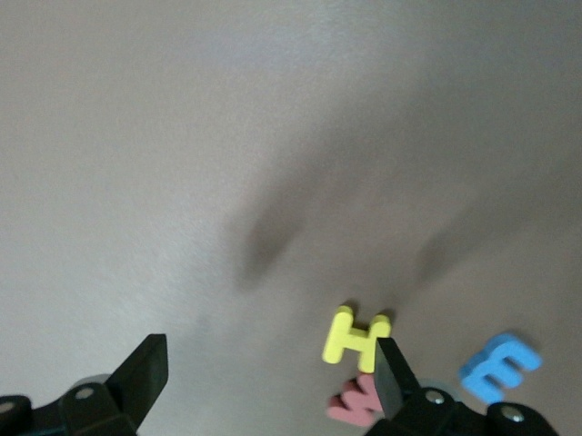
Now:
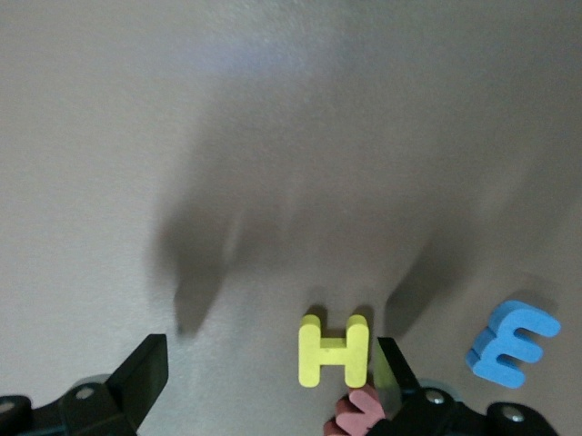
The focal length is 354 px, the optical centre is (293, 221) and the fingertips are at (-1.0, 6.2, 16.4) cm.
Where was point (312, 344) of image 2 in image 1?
[342, 329]
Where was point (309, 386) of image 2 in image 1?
[330, 362]
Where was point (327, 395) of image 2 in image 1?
[340, 374]
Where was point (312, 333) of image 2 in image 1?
[344, 320]
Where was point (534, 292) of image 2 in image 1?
[525, 331]
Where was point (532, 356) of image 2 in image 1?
[513, 382]
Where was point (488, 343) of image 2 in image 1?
[480, 363]
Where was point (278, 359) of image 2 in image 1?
[310, 335]
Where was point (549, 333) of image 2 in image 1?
[531, 367]
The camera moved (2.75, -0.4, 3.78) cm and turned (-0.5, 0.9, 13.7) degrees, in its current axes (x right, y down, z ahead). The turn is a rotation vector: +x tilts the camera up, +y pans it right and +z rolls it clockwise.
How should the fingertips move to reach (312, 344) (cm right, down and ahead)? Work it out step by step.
Match in image 1: (342, 329)
Lens distortion: small
Corrected for the turn = (342, 329) rotated by (0.5, -0.9, -13.7) degrees = (360, 311)
Parallax in x = 360 - 312 = 48 px
Pixels from centre = 360 - 293 = 67 px
Depth = (focal length * move right - pixels from centre * move ahead) / parallax = (354 * 2.75 - 67 * 3.78) / 48 = (973.5 - 253.26) / 48 = 720.24 / 48 = 15.0 cm
Right of the camera = (x - centre x) * depth / focal length = (312 - 293) * 15.0 / 354 = 0.8 cm
Down from the camera = (y - centre y) * depth / focal length = (344 - 221) * 15.0 / 354 = 5.2 cm
Offset = (right, down, depth) - fingertips = (0.8, 5.2, 15.0) - (-1.0, 6.2, 16.4) = (1.8, -1.0, -1.4) cm
Between the fingers? maybe
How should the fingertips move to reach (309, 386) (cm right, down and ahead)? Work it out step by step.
Match in image 1: (330, 362)
Lens distortion: small
Corrected for the turn = (330, 362) rotated by (0.5, -0.9, -13.7) degrees = (356, 346)
Parallax in x = 356 - 309 = 47 px
Pixels from centre = 356 - 293 = 63 px
Depth = (focal length * move right - pixels from centre * move ahead) / parallax = (354 * 2.75 - 63 * 3.78) / 47 = (973.5 - 238.14) / 47 = 735.36 / 47 = 15.6 cm
Right of the camera = (x - centre x) * depth / focal length = (309 - 293) * 15.6 / 354 = 0.7 cm
Down from the camera = (y - centre y) * depth / focal length = (386 - 221) * 15.6 / 354 = 7.3 cm
Offset = (right, down, depth) - fingertips = (0.7, 7.3, 15.6) - (-1.0, 6.2, 16.4) = (1.7, 1.1, -0.8) cm
Between the fingers? maybe
